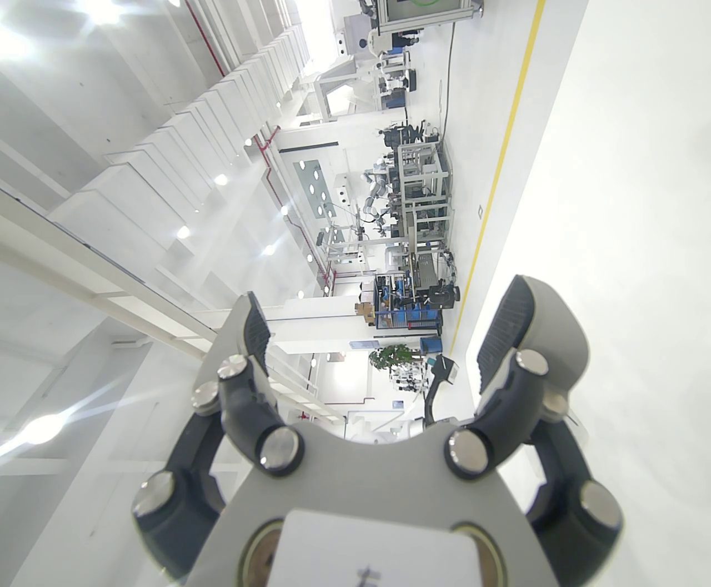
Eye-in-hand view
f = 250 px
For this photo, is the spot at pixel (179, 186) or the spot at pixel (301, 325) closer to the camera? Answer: The spot at pixel (179, 186), it seems.
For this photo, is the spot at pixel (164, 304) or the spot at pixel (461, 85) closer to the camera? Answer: The spot at pixel (461, 85), it seems.
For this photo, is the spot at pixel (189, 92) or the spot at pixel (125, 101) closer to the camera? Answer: The spot at pixel (125, 101), it seems.
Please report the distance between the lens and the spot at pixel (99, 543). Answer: Roughly 3.60 meters from the viewpoint.
